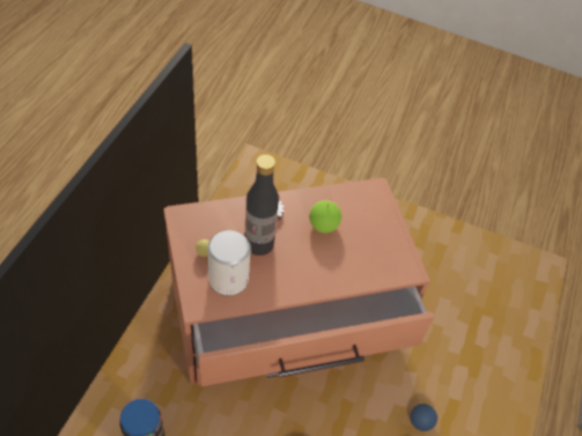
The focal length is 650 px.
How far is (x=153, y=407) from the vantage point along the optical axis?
3.806 ft

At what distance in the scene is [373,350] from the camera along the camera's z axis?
1264 millimetres

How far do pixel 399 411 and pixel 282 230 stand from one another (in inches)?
18.23

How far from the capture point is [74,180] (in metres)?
1.33

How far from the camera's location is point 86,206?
139.4 cm

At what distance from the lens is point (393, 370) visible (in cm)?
141.2

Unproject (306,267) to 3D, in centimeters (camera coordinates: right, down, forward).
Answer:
(2.9, 9.6, 123.7)

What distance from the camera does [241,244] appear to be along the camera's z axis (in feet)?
3.68

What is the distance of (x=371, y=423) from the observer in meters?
1.33

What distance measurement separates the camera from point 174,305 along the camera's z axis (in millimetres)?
1464

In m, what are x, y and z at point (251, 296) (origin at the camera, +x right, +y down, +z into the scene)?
(-0.073, 0.146, 1.186)

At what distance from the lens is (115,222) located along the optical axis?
156.0 cm

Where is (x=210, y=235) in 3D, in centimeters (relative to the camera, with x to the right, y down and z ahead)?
(-15.9, 3.5, 126.5)
